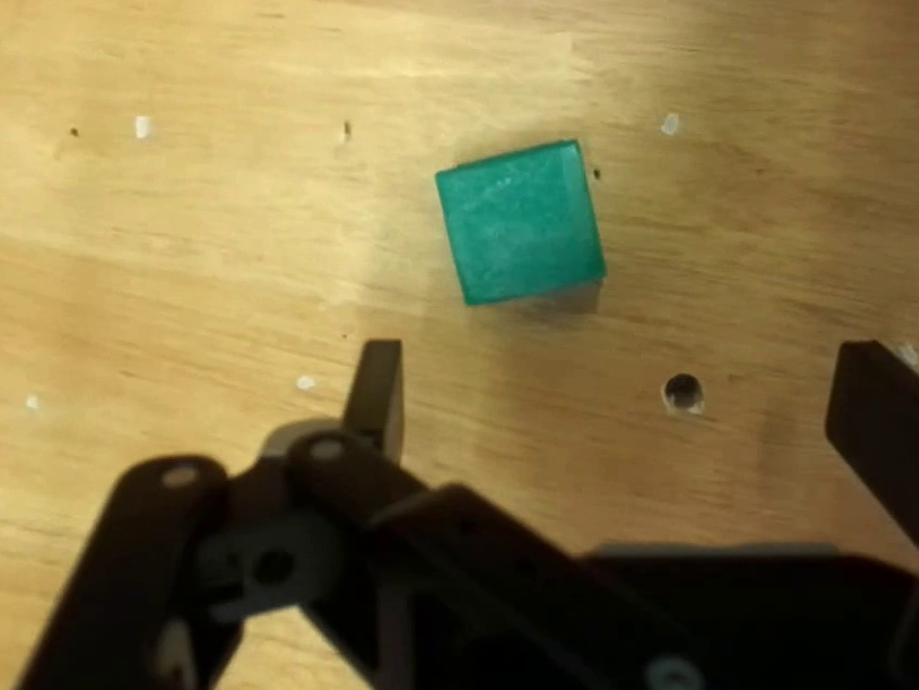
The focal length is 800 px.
1. Give your best guess for how wide the green block is.
A) 34 mm
B) 71 mm
A
